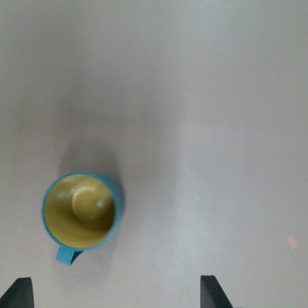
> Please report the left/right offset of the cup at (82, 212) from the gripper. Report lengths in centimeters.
6.0cm to the left.
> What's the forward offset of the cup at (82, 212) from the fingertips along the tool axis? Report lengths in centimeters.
22.2cm.
